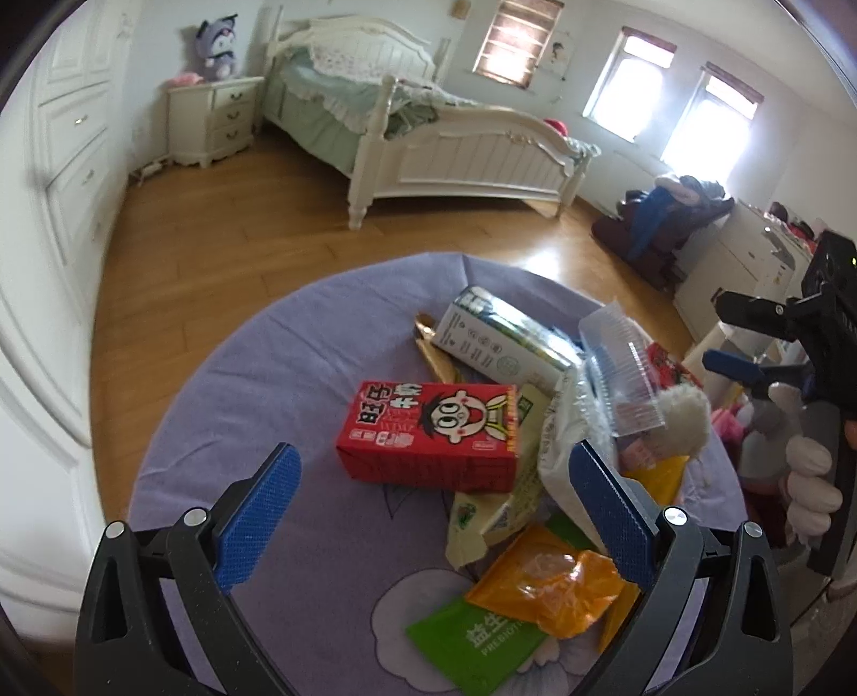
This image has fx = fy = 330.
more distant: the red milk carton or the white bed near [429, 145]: the white bed
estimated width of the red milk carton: 6.0 cm
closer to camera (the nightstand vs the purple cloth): the purple cloth
